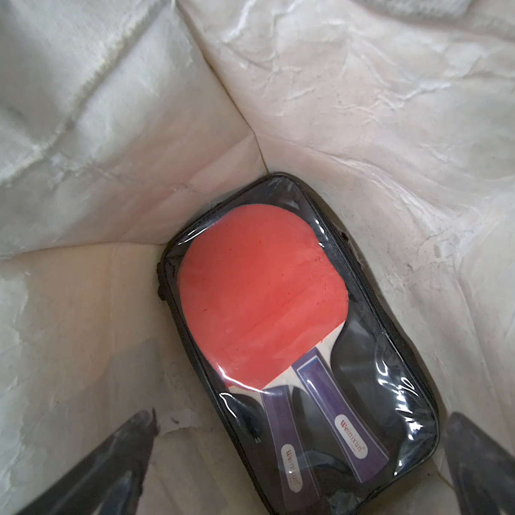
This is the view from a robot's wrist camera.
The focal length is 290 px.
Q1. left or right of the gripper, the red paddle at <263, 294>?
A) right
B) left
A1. B

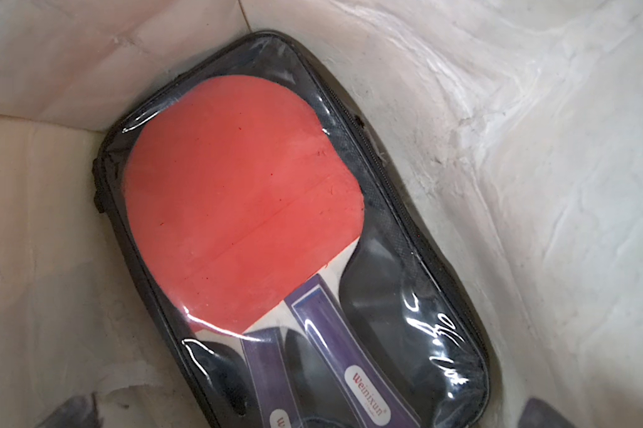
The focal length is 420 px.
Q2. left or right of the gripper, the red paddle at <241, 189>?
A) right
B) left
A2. B

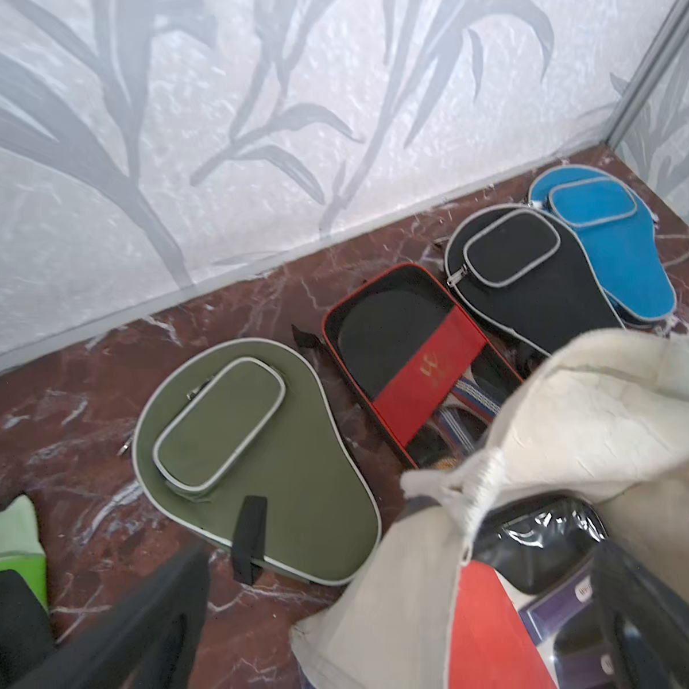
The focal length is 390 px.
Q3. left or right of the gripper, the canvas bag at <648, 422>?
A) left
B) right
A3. B

